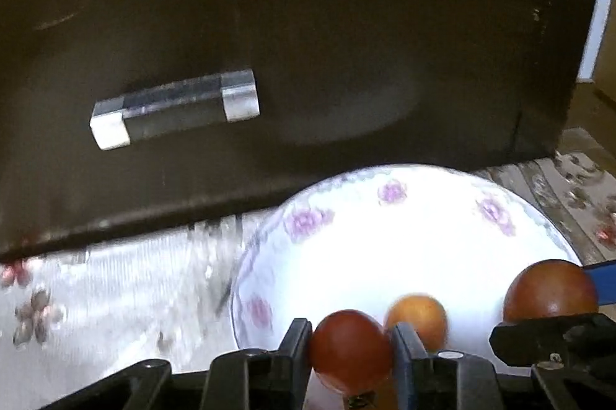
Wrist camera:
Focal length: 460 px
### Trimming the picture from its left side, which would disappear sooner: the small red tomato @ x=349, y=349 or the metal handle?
the metal handle

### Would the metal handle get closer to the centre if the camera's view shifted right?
no

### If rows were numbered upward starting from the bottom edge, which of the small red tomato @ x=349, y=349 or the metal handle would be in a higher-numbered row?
the metal handle

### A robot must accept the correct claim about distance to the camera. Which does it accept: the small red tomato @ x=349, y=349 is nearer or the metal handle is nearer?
the small red tomato is nearer

